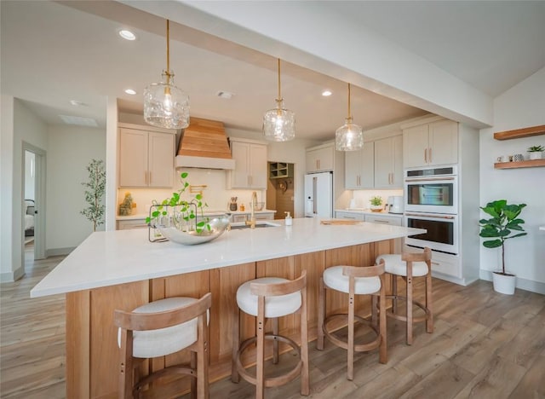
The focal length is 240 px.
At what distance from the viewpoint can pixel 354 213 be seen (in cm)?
478

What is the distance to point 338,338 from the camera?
2.15 metres

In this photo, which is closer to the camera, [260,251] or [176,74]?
[260,251]

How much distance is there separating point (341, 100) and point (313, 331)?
9.87 ft

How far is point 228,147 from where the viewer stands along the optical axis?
451 centimetres

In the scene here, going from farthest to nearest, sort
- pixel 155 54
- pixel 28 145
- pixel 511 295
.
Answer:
1. pixel 28 145
2. pixel 511 295
3. pixel 155 54

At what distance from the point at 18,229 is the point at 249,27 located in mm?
4495

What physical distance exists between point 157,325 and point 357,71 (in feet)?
7.16

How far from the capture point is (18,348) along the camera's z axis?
200cm

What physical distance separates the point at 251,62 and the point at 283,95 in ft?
3.22

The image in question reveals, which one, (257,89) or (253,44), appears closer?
(253,44)

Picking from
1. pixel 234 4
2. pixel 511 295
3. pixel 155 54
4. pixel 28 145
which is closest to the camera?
pixel 234 4

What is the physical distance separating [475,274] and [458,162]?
172 cm

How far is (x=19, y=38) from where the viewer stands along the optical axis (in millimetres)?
2066

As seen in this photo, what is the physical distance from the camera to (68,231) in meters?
4.90

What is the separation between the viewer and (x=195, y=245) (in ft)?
5.45

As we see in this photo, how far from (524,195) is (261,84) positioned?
3786 mm

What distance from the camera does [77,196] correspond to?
195 inches

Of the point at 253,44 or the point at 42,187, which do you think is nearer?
the point at 253,44

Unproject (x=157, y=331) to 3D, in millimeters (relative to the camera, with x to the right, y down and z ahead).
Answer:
(-551, 628, 1146)

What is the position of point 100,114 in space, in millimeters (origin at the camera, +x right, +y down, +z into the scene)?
(-2968, -1458, 4133)

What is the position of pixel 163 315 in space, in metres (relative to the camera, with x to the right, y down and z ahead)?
(-0.46, 0.49, 1.02)

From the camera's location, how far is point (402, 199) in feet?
13.8
